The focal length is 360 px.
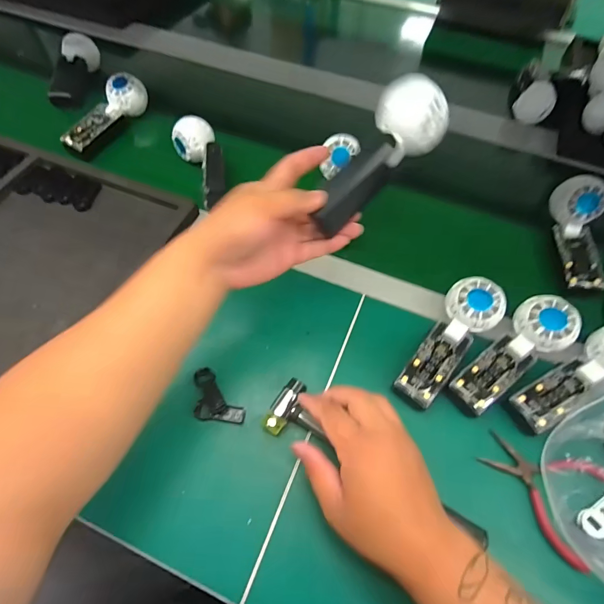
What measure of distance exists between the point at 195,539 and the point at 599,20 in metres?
1.555

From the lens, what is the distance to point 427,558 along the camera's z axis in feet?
0.843

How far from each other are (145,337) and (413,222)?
1.559ft

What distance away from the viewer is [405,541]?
0.263 metres

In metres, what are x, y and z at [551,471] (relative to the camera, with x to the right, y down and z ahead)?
(0.250, 0.170, 0.361)

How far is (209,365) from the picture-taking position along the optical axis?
16.45 inches

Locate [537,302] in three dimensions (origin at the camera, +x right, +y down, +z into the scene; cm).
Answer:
(26.7, 0.1, 40.9)

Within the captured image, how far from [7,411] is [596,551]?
1.654ft

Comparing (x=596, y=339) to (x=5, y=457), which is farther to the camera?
(x=596, y=339)

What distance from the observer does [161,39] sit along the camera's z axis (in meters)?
0.832

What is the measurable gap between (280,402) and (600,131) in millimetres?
696

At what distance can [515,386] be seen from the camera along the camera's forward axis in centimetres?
39.2

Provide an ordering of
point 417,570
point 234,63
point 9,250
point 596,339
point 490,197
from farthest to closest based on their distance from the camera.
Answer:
point 234,63 > point 490,197 > point 9,250 > point 596,339 > point 417,570

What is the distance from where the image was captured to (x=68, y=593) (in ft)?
1.374

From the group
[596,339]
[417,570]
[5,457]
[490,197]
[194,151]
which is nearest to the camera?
[5,457]

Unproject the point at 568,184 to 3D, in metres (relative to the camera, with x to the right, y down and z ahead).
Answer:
(0.361, -0.159, 0.488)

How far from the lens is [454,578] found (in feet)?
0.826

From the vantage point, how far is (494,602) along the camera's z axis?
246mm

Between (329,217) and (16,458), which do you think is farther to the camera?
(329,217)

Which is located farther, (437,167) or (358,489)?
(437,167)

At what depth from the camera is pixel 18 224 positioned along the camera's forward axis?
0.500 meters

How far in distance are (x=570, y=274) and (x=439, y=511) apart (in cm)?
36.8

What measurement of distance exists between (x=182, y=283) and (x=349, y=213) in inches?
6.82
